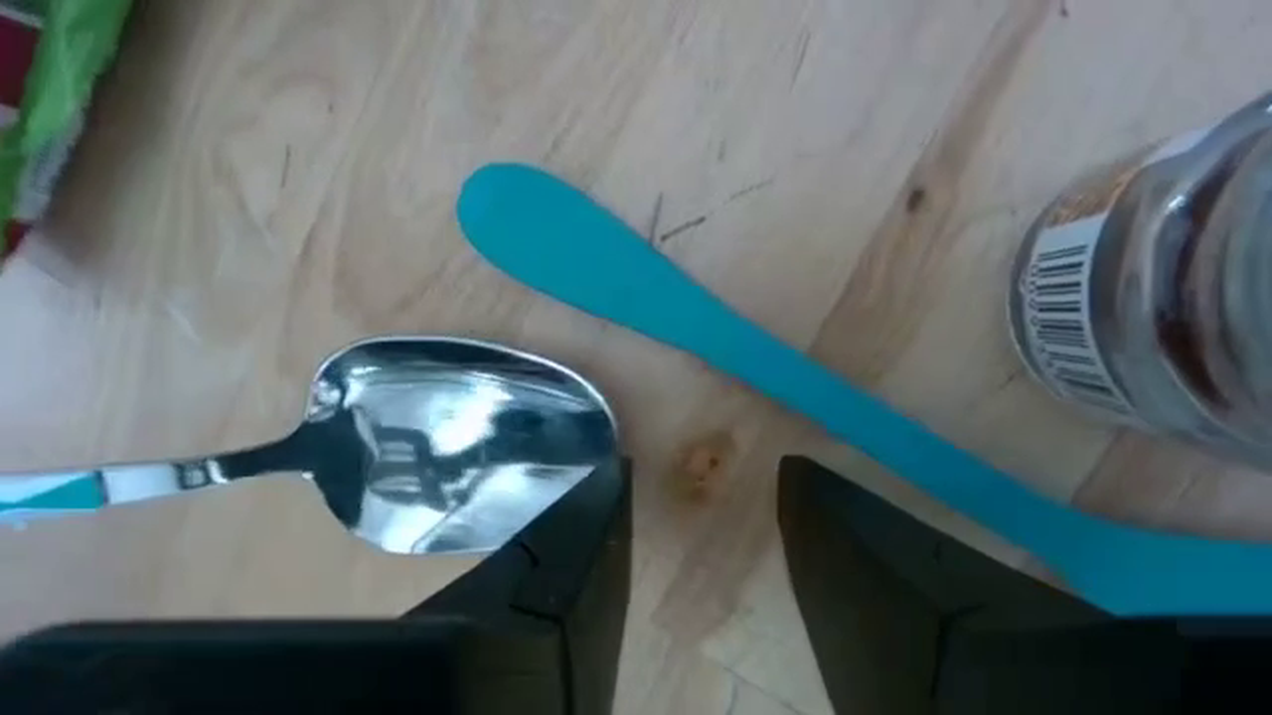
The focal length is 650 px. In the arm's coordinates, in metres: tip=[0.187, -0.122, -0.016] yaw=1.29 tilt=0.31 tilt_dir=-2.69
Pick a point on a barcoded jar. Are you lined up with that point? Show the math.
Barcoded jar: pixel (1165, 279)
Where the gripper would land: (701, 474)
Offset right in the picture ≈ 0.052 m
Offset up in the picture ≈ 0.033 m
Picture right, in the arm's axes = (cos(yaw), sin(yaw)) = (cos(1.29), sin(1.29)) = (0.277, 0.961)
Picture up, in the arm's axes = (-sin(yaw), cos(yaw)) = (-0.961, 0.277)
Move = offset right * picture right + offset up * picture up = 0.052 * (0.277, 0.961) + 0.033 * (-0.961, 0.277) = (-0.017, 0.059) m
Goal = tip + move = (0.187, -0.122) + (-0.017, 0.059) = (0.170, -0.063) m
Distance to move = sqrt((-0.017)^2 + 0.059^2) = 0.061 m
Lined up (within 0.02 m)? 0.061 >= 0.02, so no
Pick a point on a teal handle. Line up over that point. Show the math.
Teal handle: pixel (797, 368)
Where the gripper would land: (701, 474)
Offset right in the picture ≈ 0.015 m
Offset up in the picture ≈ 0.019 m
Picture right, in the arm's axes = (cos(yaw), sin(yaw)) = (cos(1.29), sin(1.29)) = (0.277, 0.961)
Picture up, in the arm's axes = (-sin(yaw), cos(yaw)) = (-0.961, 0.277)
Move = offset right * picture right + offset up * picture up = 0.015 * (0.277, 0.961) + 0.019 * (-0.961, 0.277) = (-0.014, 0.020) m
Goal = tip + move = (0.187, -0.122) + (-0.014, 0.020) = (0.173, -0.102) m
Distance to move = sqrt((-0.014)^2 + 0.020^2) = 0.024 m
Lined up already (within 0.02 m)? 0.024 >= 0.02, so no
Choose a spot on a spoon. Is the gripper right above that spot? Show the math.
Spoon: pixel (468, 437)
Where the gripper would land: (701, 474)
Offset right in the picture ≈ -0.042 m
Offset up in the picture ≈ 0.006 m
Picture right, in the arm's axes = (cos(yaw), sin(yaw)) = (cos(1.29), sin(1.29)) = (0.277, 0.961)
Picture up, in the arm's axes = (-sin(yaw), cos(yaw)) = (-0.961, 0.277)
Move = offset right * picture right + offset up * picture up = -0.042 * (0.277, 0.961) + 0.006 * (-0.961, 0.277) = (-0.017, -0.039) m
Goal = tip + move = (0.187, -0.122) + (-0.017, -0.039) = (0.170, -0.161) m
Distance to move = sqrt((-0.017)^2 + (-0.039)^2) = 0.043 m
Lined up (within 0.02 m)? 0.043 >= 0.02, so no
